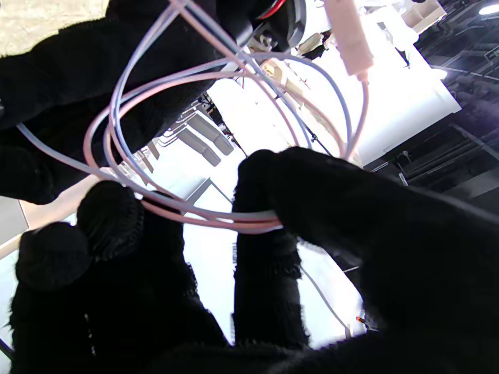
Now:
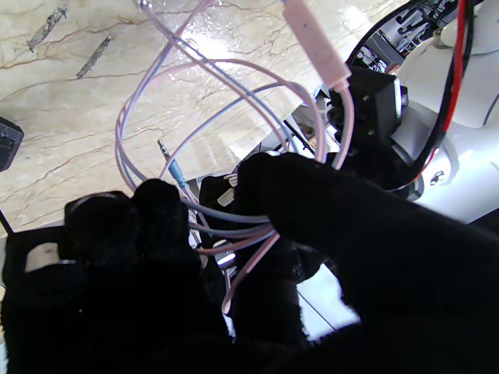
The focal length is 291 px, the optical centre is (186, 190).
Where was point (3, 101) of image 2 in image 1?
out of view
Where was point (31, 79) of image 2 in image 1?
out of view
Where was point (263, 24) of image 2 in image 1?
out of view
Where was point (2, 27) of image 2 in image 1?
out of view
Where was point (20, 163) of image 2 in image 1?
out of view
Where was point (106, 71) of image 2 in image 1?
out of view
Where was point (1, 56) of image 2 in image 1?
out of view
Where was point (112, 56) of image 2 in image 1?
out of view
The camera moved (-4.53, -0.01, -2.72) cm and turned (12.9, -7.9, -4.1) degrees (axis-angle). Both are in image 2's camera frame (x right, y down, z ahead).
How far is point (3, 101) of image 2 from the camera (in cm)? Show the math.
In image 1: out of view, so can't triangulate
Depth by eye ≈ 24.4 cm
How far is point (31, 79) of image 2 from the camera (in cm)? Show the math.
In image 1: out of view, so can't triangulate
Depth by eye ≈ 24.3 cm
